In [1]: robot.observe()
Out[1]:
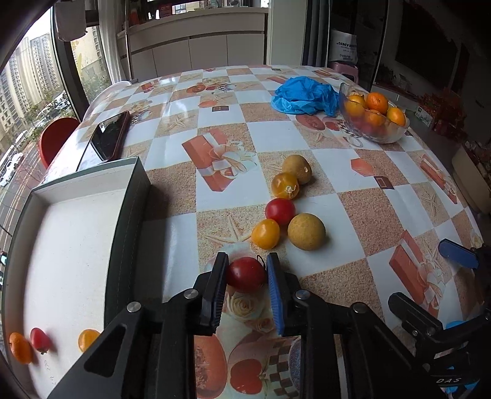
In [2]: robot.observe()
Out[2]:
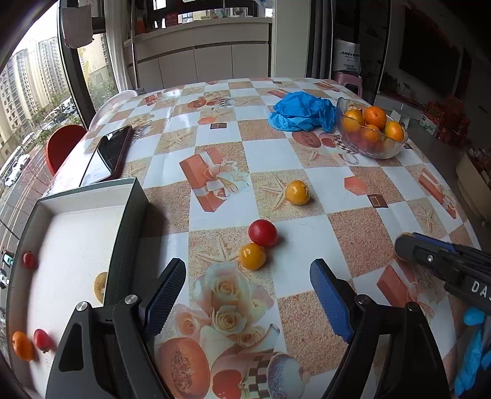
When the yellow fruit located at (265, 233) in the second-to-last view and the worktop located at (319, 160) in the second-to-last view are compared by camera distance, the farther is the worktop.
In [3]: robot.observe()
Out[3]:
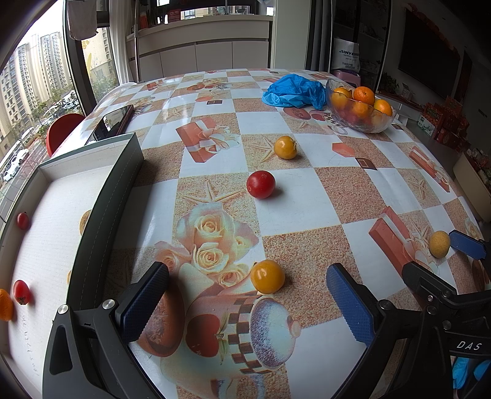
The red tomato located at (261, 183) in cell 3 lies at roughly 0.139 meters from the camera.
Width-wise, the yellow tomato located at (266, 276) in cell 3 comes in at 0.019 meters.
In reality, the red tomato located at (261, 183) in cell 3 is 0.021 meters wide.
